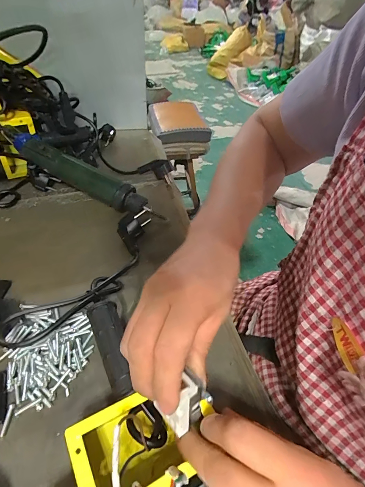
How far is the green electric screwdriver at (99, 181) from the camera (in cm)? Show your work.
Opposite edges: (13, 141), (165, 219)
Real size across the view ≈ 26.1 cm
Size in pixels = √((165 − 13)² + (219 − 141)²) = 171 px
Focal length ≈ 280 px
Distance from the camera = focal length × real size / size in pixels = 280 × 26.1 / 171 = 42.7 cm
